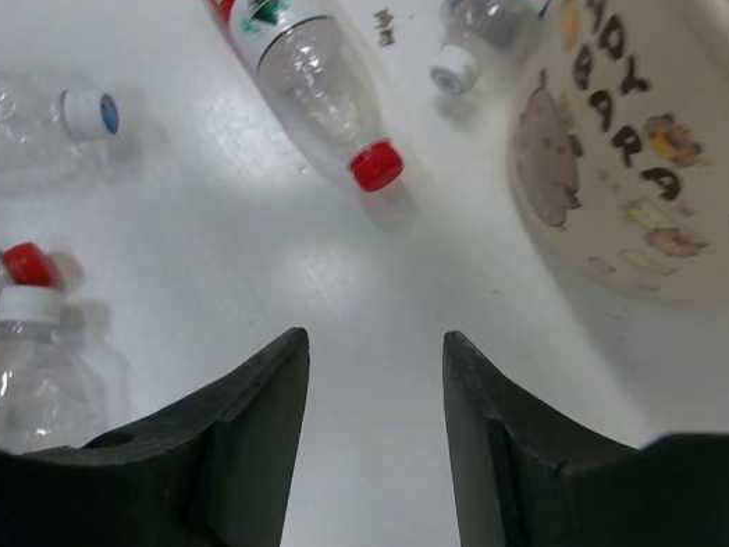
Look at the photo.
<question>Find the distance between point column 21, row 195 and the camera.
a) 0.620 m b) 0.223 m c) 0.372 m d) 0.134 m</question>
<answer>c</answer>
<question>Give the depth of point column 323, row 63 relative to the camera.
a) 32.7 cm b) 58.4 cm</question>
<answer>a</answer>
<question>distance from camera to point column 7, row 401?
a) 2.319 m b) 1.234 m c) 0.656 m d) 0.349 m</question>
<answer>d</answer>
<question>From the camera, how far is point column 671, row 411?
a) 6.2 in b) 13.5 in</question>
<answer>b</answer>
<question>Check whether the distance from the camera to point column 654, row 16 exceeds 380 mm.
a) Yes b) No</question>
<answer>b</answer>
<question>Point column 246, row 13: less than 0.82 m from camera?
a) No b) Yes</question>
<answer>b</answer>
